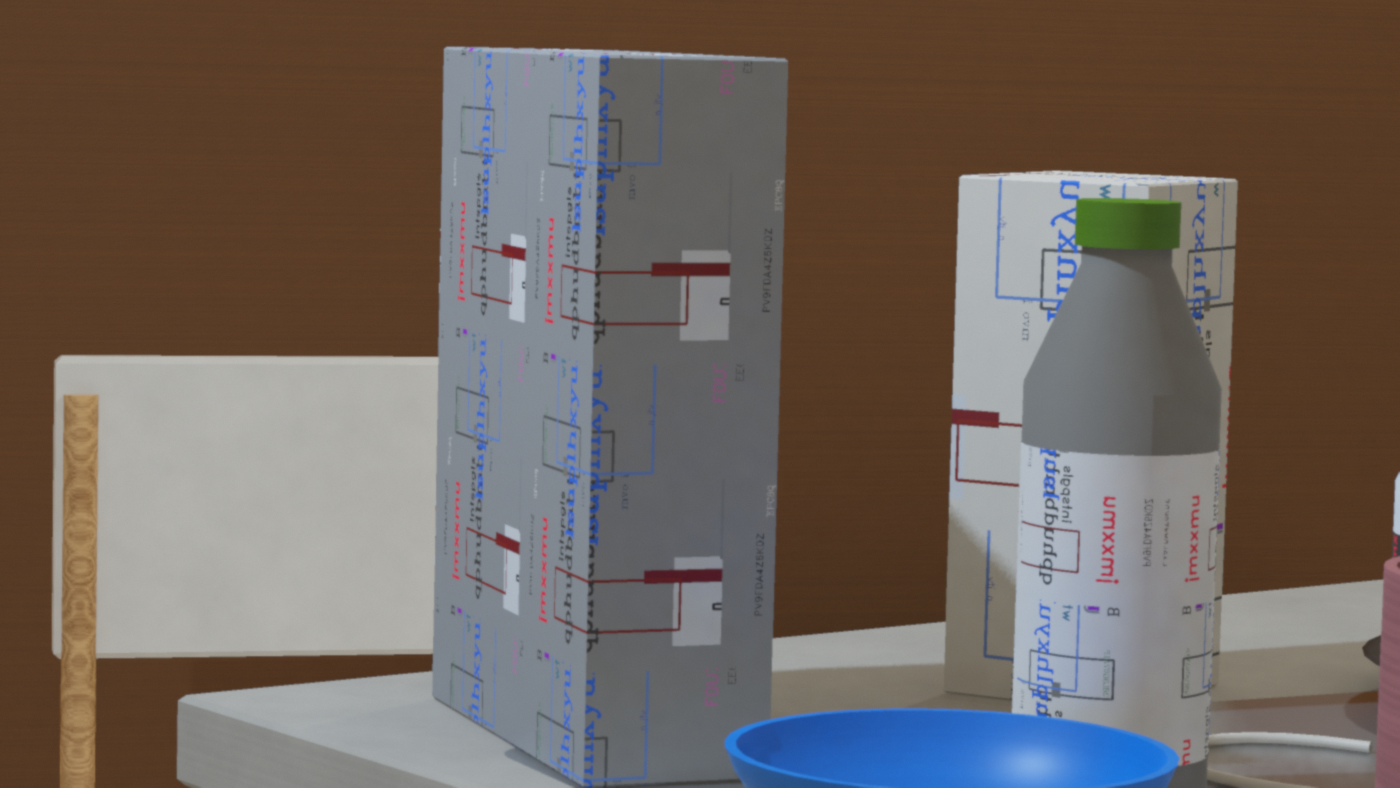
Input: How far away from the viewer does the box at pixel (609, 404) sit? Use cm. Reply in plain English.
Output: Along the camera's viewing axis, the box at pixel (609, 404) is 111.6 cm out.
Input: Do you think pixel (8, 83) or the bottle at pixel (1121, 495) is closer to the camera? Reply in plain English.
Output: Of pixel (8, 83) and the bottle at pixel (1121, 495), the one in front from the camera's view is the bottle at pixel (1121, 495).
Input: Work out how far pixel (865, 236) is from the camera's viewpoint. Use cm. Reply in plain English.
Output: From where the picture was taken, pixel (865, 236) is about 398.1 cm away.
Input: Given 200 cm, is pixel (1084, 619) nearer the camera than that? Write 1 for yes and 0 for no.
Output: 1
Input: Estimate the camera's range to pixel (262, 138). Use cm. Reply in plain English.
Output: Pixel (262, 138) has a depth from the camera of 382.9 cm.
